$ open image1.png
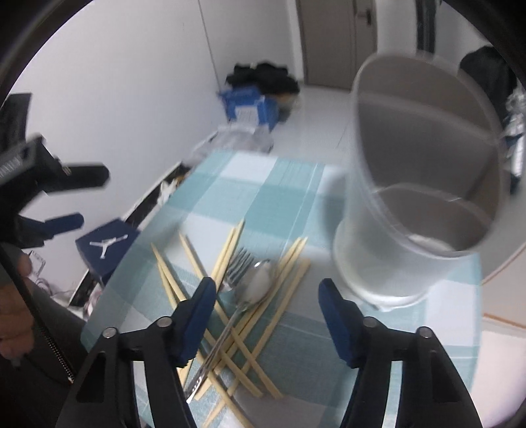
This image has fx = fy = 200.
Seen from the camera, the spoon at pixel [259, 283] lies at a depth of 17.1 cm.
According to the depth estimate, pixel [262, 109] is 107.5 cm from the camera.
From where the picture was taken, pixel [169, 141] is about 87.5 cm away.
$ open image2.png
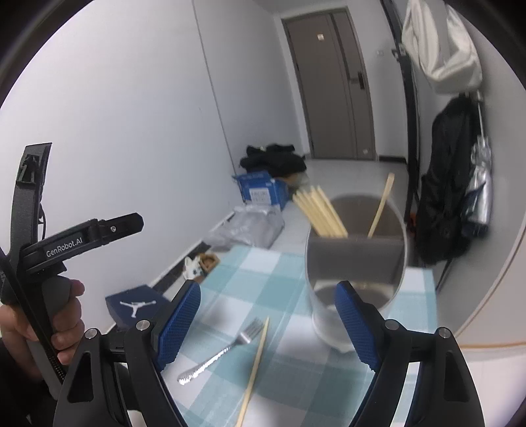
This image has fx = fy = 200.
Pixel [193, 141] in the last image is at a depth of 105.3 cm.
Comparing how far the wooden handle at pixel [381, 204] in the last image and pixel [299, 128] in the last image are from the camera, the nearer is the wooden handle at pixel [381, 204] in the last image.
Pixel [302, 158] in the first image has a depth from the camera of 99.4 cm.
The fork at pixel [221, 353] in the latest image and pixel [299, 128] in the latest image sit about 254.4 cm from each other.
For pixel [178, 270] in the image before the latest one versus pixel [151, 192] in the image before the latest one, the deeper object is pixel [151, 192] in the image before the latest one.
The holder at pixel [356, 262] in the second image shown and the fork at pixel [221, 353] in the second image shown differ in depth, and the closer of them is the holder.
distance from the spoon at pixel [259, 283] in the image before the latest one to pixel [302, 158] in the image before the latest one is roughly 93.6 cm
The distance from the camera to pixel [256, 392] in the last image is 20.1 cm.
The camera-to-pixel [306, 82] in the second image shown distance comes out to 195.7 cm.
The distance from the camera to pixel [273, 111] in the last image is 177.1 cm.
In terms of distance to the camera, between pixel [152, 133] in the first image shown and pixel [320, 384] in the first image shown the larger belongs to pixel [152, 133] in the first image shown.
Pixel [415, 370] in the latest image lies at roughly 16.1 cm from the camera.
